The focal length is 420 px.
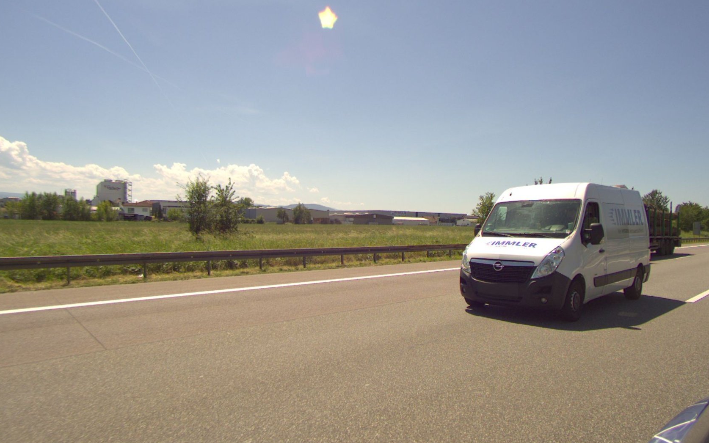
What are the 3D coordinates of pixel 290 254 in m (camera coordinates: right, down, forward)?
(-2.40, 1.16, 15.46)

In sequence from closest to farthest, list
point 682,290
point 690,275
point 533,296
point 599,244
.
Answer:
point 533,296, point 599,244, point 682,290, point 690,275

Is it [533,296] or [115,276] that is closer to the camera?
[533,296]

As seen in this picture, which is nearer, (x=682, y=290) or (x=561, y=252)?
(x=561, y=252)

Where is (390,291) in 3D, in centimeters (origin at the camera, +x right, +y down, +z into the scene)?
(84, 161, 1011)

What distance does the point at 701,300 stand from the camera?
9.36 meters

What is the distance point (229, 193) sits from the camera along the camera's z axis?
2111cm

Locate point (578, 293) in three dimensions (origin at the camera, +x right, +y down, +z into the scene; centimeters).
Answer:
(378, 117, 732)

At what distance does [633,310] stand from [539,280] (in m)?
2.40

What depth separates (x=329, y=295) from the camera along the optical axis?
9.37 meters

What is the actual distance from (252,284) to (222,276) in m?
2.05

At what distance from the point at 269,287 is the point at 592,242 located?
23.2 ft

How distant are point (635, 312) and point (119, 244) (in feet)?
50.0

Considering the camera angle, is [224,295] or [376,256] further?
[376,256]

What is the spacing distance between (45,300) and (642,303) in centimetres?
1213

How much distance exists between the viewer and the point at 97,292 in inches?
368

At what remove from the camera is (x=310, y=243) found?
65.4 feet

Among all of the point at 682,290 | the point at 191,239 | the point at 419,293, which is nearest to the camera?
the point at 419,293

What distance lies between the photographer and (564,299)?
7075 millimetres

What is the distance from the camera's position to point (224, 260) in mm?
15920

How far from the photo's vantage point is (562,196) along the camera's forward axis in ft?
27.0

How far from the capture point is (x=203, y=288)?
33.4 feet

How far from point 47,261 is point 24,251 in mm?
2448
